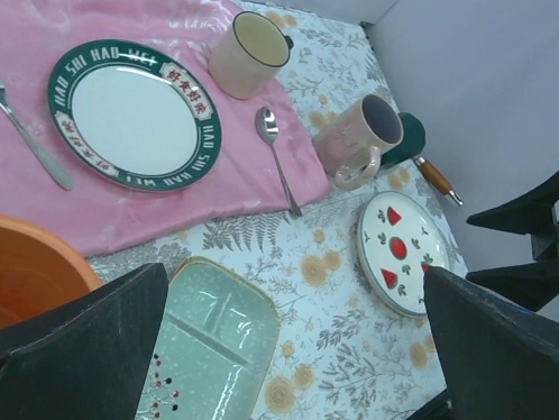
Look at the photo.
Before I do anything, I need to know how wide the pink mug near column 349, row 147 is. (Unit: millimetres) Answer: 93 millimetres
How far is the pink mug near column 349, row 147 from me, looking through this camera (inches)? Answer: 25.2 inches
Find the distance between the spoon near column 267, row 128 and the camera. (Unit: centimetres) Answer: 63.2 centimetres
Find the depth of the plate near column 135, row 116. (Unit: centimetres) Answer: 51.7 centimetres
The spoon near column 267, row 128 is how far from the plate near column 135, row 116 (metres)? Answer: 0.188 metres
